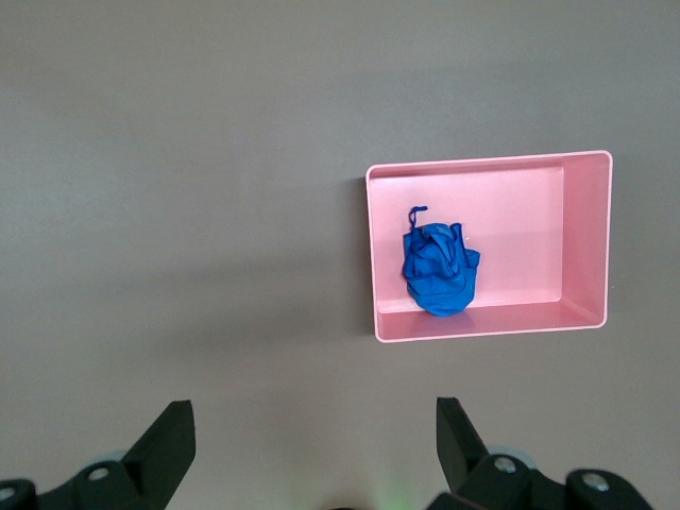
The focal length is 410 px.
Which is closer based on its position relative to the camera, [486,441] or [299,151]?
[299,151]

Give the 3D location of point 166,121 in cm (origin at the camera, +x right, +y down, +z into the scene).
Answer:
(-26.4, -20.2, 61.1)

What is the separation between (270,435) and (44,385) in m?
0.388

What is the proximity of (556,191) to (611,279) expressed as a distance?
0.562ft

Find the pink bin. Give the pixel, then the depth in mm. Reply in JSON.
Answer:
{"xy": [590, 239], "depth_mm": 580}

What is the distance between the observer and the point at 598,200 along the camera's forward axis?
1.828ft

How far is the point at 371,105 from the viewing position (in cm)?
60.7

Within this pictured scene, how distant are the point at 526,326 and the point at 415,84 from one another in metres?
0.385

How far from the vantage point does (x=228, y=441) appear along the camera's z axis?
2.294ft

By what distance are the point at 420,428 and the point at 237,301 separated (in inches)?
14.72

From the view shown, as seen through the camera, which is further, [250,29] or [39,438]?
[39,438]

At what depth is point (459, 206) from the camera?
0.633 m

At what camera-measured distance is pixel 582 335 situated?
0.666 m

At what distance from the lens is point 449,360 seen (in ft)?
2.211

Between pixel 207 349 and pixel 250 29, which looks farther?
pixel 207 349

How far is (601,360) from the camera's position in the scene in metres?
0.673

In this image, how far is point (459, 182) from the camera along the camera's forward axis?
62.6cm

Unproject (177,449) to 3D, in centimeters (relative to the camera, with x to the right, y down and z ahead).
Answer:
(-5.5, 6.4, 13.5)
